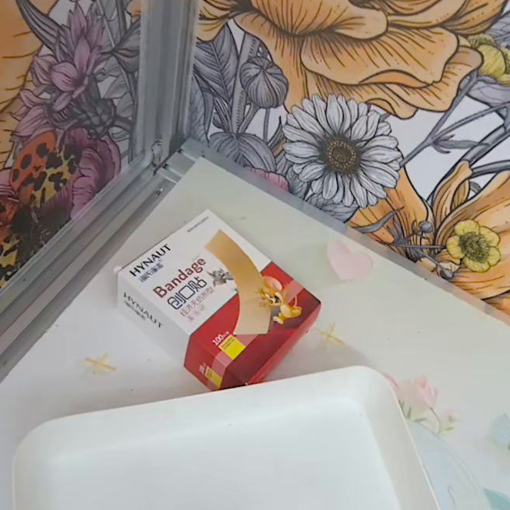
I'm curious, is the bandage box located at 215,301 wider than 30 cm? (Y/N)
N
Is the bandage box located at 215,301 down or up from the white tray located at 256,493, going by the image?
up
